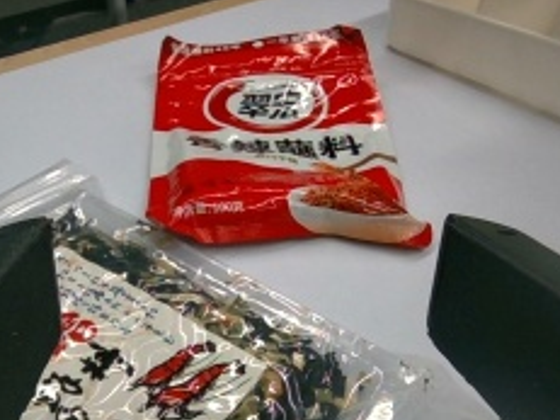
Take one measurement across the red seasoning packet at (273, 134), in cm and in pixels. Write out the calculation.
Actual span ≈ 15.5 cm
Opposite edges: (153, 131), (388, 137)
Span in pixels = √((388 − 153)² + (137 − 131)²) = 235 px
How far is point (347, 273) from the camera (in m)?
0.27
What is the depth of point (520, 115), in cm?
38.1
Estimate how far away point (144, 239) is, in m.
0.27
